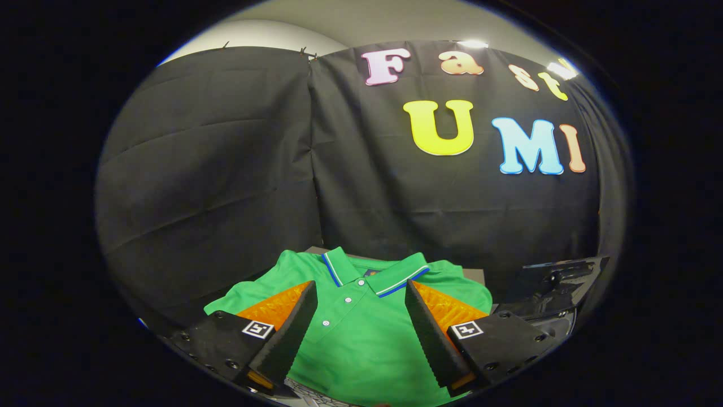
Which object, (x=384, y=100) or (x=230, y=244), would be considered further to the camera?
(x=384, y=100)

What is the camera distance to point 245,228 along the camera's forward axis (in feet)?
1.977

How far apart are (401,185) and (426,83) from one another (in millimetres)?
642

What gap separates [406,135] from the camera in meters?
0.792

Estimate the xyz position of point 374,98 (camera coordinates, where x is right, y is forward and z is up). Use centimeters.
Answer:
(4.2, 76.4, 65.1)

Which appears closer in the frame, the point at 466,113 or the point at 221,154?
the point at 221,154

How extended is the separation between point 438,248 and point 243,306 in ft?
2.828

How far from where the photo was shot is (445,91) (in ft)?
2.176

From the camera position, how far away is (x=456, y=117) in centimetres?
68.8

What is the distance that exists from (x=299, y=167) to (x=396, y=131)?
19.49 inches

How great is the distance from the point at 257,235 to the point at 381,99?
0.913m

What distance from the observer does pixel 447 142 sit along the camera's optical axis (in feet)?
2.428

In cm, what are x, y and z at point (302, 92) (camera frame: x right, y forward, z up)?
(-33.2, 72.6, 70.8)

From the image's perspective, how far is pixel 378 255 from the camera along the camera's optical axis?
986mm

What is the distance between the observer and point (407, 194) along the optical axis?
856mm

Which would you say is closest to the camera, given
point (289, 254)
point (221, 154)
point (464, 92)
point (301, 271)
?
point (301, 271)

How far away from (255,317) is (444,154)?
2.904ft

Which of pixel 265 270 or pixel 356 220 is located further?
pixel 356 220

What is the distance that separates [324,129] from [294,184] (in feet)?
1.144

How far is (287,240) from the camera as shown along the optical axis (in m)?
0.778

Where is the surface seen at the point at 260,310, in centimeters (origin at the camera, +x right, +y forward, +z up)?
(-6.7, 8.6, -7.1)

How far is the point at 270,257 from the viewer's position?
2.293 feet

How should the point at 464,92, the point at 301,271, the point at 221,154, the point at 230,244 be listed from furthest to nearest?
the point at 464,92
the point at 230,244
the point at 221,154
the point at 301,271
